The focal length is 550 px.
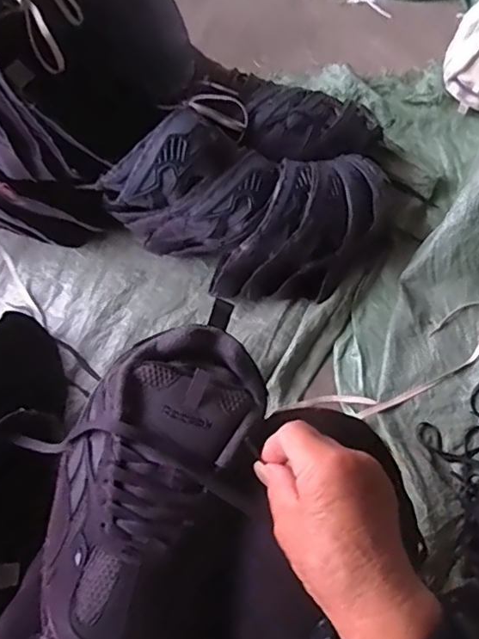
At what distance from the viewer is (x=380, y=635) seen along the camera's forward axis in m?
0.26

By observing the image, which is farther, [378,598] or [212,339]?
[212,339]

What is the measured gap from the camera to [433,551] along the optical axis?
0.65 metres

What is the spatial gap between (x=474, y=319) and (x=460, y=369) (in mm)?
85

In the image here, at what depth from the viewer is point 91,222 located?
909 mm

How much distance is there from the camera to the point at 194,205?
774 millimetres

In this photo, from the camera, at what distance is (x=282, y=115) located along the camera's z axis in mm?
854

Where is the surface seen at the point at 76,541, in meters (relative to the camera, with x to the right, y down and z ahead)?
(-0.105, 0.149, 0.372)

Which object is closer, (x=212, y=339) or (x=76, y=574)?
(x=76, y=574)

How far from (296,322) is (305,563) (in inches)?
22.89

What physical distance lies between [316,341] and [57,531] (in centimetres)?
52.6

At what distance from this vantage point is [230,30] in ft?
3.84

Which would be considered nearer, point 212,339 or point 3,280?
point 212,339

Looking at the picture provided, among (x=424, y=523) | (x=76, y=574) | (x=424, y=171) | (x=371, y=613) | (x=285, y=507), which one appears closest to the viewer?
(x=371, y=613)

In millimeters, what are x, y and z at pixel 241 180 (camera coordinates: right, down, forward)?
(8, -186, 772)

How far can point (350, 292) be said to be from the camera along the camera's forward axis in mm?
861

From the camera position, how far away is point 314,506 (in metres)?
0.29

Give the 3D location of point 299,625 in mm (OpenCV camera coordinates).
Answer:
(40, 197, 339)

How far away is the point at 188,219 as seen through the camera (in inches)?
31.09

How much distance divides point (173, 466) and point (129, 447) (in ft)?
0.10

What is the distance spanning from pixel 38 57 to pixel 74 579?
64.9 centimetres

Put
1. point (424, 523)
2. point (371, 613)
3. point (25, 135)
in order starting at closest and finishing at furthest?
point (371, 613)
point (424, 523)
point (25, 135)

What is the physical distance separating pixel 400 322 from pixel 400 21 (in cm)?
66.3
